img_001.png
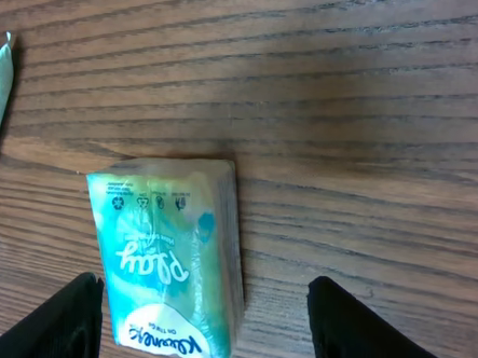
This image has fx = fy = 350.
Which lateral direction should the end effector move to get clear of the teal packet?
right
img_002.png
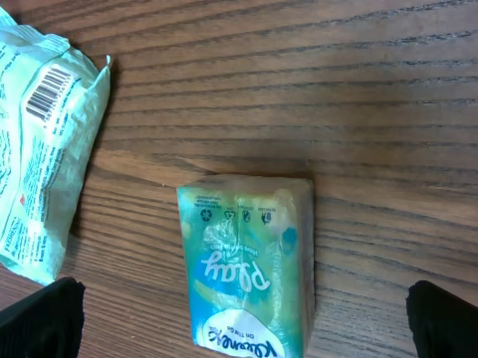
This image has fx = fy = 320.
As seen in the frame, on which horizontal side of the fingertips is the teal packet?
left
